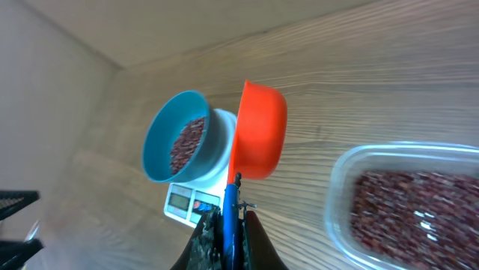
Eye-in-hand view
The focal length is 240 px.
Distance from the end of the fingers to the tub at (337,196), please.
[A] 36.0 cm [B] 68.8 cm [C] 18.9 cm
C

